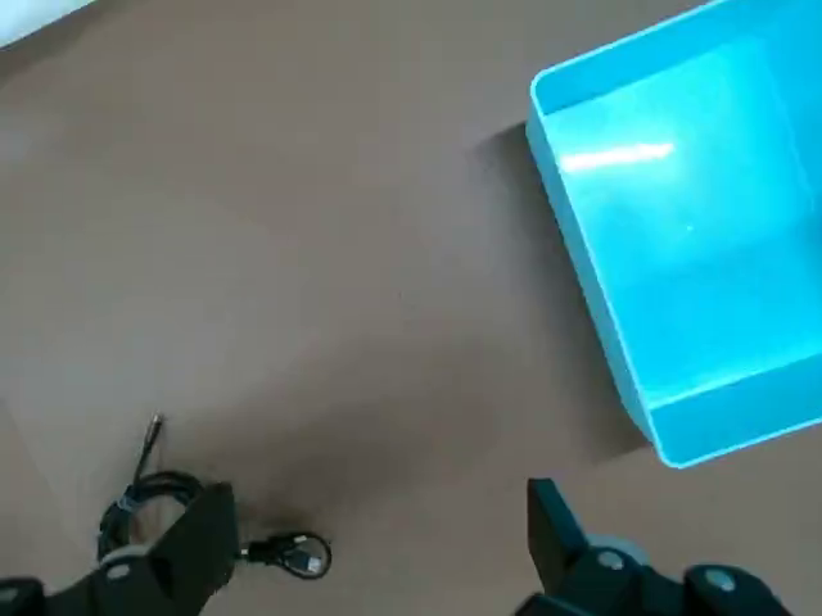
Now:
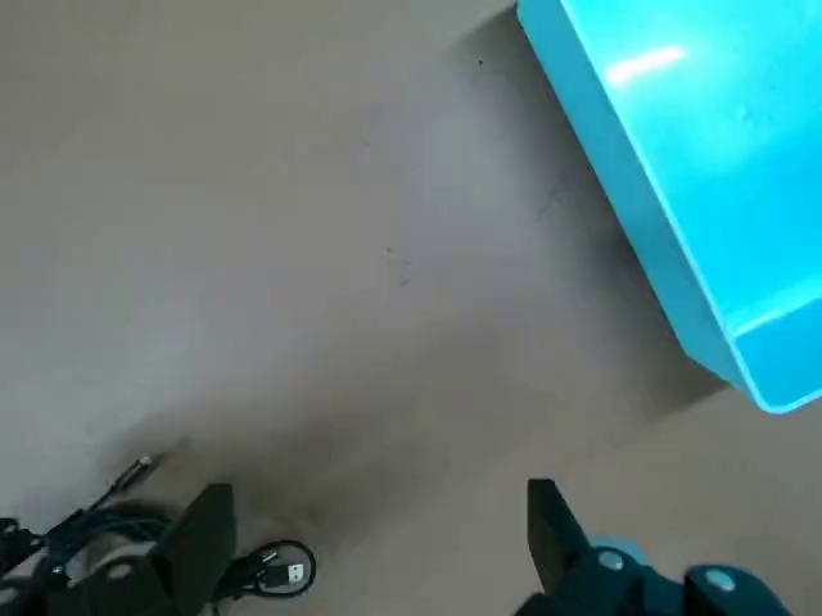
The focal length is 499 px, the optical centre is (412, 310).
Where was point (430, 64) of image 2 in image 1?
[452, 160]
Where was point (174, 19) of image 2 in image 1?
[257, 98]
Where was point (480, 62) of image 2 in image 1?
[492, 163]
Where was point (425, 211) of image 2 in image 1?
[433, 272]
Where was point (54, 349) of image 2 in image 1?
[122, 341]
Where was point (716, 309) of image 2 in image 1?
[638, 385]
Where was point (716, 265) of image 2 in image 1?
[656, 345]
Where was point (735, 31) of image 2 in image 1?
[689, 168]
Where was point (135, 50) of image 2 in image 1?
[223, 117]
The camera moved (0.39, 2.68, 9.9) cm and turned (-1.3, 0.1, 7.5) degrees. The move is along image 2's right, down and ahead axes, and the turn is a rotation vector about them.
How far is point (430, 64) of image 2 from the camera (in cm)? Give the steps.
Match in image 1: (452, 160)
Lens distortion: small
Corrected for the turn = (452, 160) rotated by (1.3, -0.1, -7.5) degrees = (431, 144)
Parallax in y = 144 - 64 = 80 px
Pixels from centre = 144 - 310 = -166 px
Depth = (focal length * move down - pixels from centre * move ahead) / parallax = (499 * 2.68 - (-166) * 9.9) / 80 = (1337.32 - (-1643.4)) / 80 = 2980.72 / 80 = 37.3 cm
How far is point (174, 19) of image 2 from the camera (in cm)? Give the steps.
Match in image 1: (257, 98)
Lens distortion: small
Corrected for the turn = (257, 98) rotated by (1.3, -0.1, -7.5) degrees = (227, 107)
Parallax in y = 107 - 19 = 88 px
Pixels from centre = 107 - 310 = -203 px
Depth = (focal length * move down - pixels from centre * move ahead) / parallax = (499 * 2.68 - (-203) * 9.9) / 88 = (1337.32 - (-2009.7)) / 88 = 3347.02 / 88 = 38.0 cm
